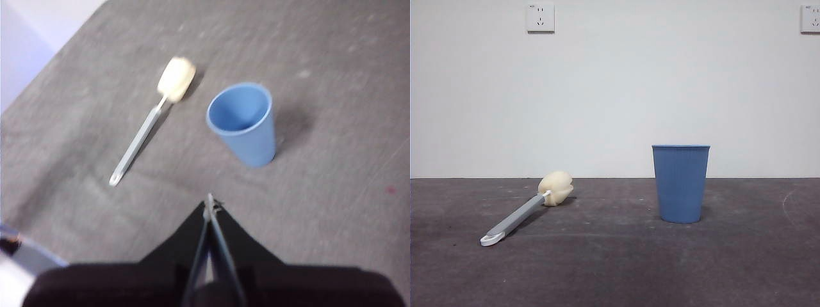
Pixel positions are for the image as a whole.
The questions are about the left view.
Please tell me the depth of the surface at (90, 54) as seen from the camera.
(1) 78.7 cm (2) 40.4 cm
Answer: 1
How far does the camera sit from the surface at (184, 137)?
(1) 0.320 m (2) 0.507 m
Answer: 2
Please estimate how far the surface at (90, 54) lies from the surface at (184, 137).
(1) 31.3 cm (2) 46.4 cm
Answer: 2
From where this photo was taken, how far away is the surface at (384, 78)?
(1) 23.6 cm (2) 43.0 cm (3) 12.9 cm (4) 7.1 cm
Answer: 2
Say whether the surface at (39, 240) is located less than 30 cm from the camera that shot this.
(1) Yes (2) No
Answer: 2
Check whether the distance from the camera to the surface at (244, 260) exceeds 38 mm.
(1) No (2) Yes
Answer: 2
